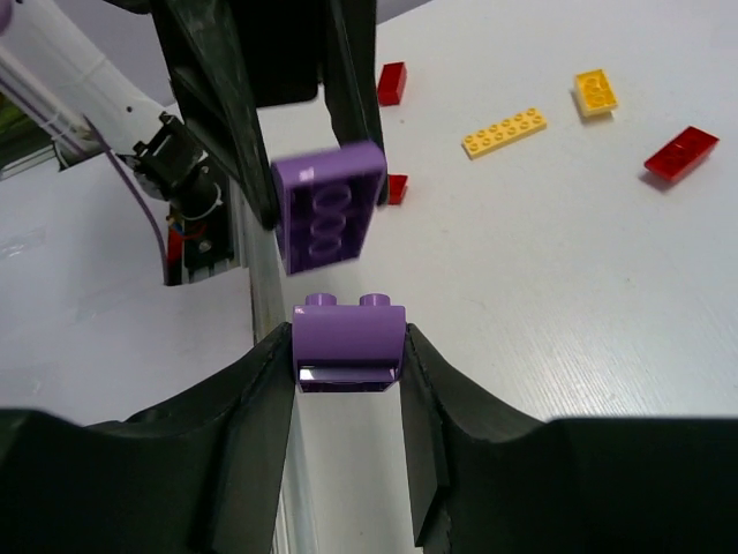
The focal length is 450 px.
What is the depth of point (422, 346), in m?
0.121
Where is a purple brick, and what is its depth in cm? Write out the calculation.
Pixel: (329, 189)
Edge pixels: (281, 217), (377, 197)
Apparent span = √((377 − 281)² + (217 − 197)²) = 98 px
Actual span ≈ 3.2 cm
Depth = focal length × actual span / apparent span = 450 × 3.2 / 98 = 14.7 cm
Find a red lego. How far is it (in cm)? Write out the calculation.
Pixel: (683, 155)
Edge pixels: (672, 141), (693, 167)
Apparent span = √((693 − 672)² + (167 − 141)²) = 33 px
Actual span ≈ 3.4 cm
Depth = focal length × actual span / apparent span = 450 × 3.4 / 33 = 46.4 cm
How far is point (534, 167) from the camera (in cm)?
51.5
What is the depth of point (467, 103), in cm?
59.8
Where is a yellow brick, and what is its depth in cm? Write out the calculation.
Pixel: (524, 124)
Edge pixels: (464, 150), (543, 116)
Apparent span = √((543 − 464)² + (150 − 116)²) = 86 px
Actual span ≈ 10.0 cm
Depth = focal length × actual span / apparent span = 450 × 10.0 / 86 = 52.3 cm
